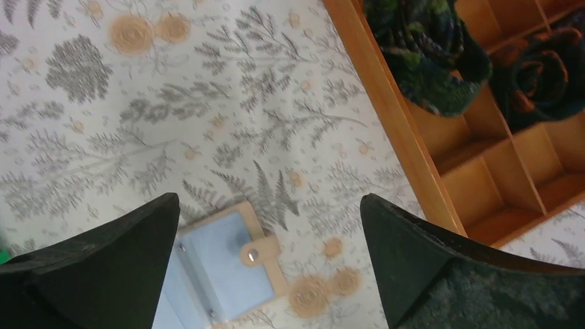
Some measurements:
If you covered the half of the photo that doesn't show the part of the tray at (495, 180), which half would stay visible, right or left?
right
If the robot turns its camera a little to the left, does the tray at (495, 180) move toward the middle of the view?
no
